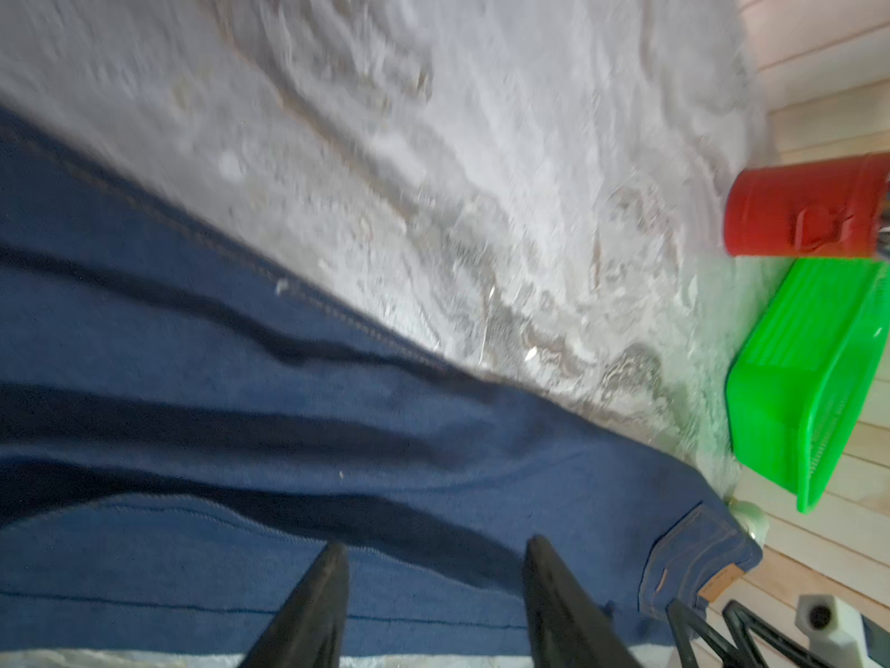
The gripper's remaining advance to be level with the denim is 6.6 centimetres.
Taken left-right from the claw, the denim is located 11.4 centimetres to the left.
